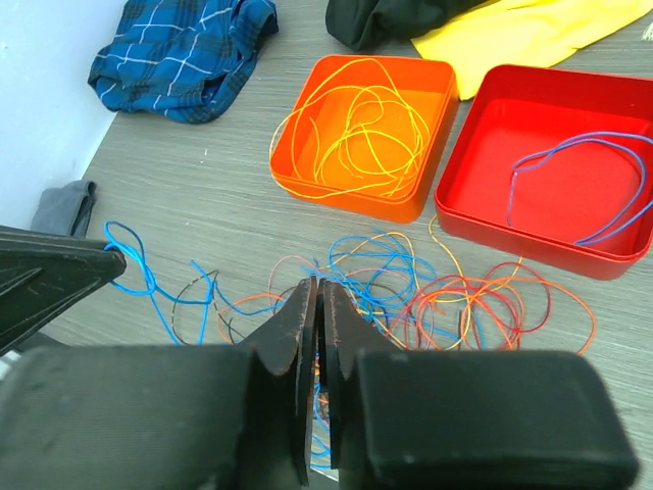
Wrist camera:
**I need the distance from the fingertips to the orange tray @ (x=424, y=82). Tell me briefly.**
The orange tray @ (x=424, y=82) is 0.427 metres away.

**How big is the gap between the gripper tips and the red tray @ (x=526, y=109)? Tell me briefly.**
Distance is 0.419 metres.

